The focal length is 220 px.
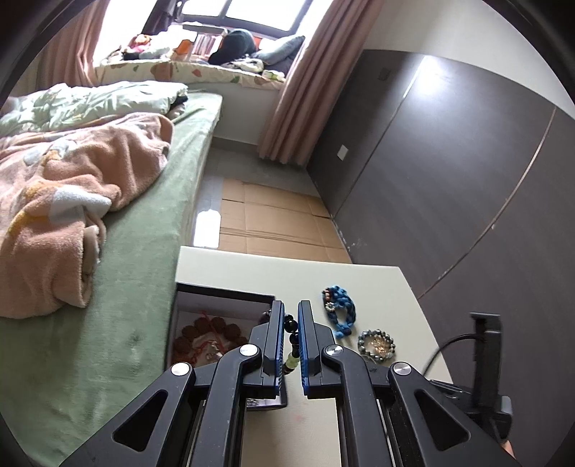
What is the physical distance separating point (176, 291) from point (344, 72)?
65.82 inches

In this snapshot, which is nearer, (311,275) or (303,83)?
(311,275)

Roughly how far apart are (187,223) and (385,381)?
456mm

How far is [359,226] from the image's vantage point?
1128 mm

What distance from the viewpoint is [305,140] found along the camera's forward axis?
154.4 cm

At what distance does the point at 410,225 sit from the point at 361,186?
1.377 ft

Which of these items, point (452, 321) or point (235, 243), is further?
point (235, 243)

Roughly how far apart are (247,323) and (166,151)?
447 millimetres

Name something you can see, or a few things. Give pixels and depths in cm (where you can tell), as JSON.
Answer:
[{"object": "dark wall panel", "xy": [449, 180], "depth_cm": 63.9}, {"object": "pink blanket", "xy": [65, 201]}, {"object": "green sheet", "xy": [144, 287], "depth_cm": 23.0}, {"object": "brown bead bracelet", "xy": [212, 329]}, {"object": "table", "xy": [359, 280], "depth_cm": 38.4}, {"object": "open black box", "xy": [223, 298], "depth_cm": 21.4}]

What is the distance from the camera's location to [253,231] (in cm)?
105.8

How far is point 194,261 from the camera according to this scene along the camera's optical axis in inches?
11.30

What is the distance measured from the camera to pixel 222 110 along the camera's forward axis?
1332 millimetres

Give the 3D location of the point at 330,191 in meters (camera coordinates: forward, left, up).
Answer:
(1.438, -0.274, 0.393)

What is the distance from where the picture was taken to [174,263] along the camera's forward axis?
0.278 m

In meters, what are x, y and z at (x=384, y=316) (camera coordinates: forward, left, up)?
(0.344, -0.164, -0.114)

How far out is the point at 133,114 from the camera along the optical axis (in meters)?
0.418

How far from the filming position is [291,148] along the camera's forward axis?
154.2cm

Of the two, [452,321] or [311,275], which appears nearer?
[311,275]
